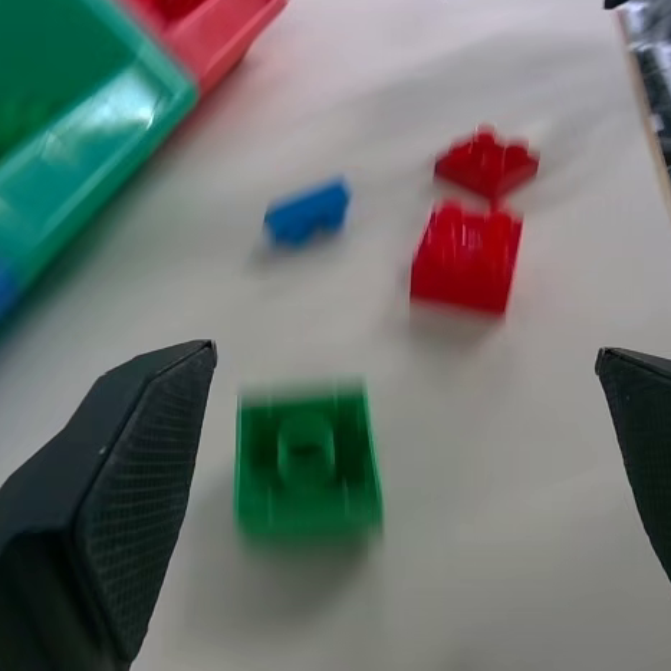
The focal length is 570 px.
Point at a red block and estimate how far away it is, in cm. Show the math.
Location: (464, 257)
Edge pixels: (418, 247), (513, 266)
Apparent span = √((513 − 418)² + (266 − 247)²) = 97 px
Actual span ≈ 3.1 cm
Depth = focal length × actual span / apparent span = 570 × 3.1 / 97 = 18.2 cm
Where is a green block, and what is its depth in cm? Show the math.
Location: (305, 470)
Edge pixels: (299, 393), (311, 537)
Apparent span = √((311 − 299)² + (537 − 393)²) = 144 px
Actual span ≈ 3.4 cm
Depth = focal length × actual span / apparent span = 570 × 3.4 / 144 = 13.5 cm
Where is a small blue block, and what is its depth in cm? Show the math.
Location: (315, 210)
Edge pixels: (269, 230), (348, 200)
Apparent span = √((348 − 269)² + (230 − 200)²) = 85 px
Actual span ≈ 3.2 cm
Depth = focal length × actual span / apparent span = 570 × 3.2 / 85 = 21.5 cm
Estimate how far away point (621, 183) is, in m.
0.223
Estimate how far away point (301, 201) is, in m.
0.212
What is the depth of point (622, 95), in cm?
26.7
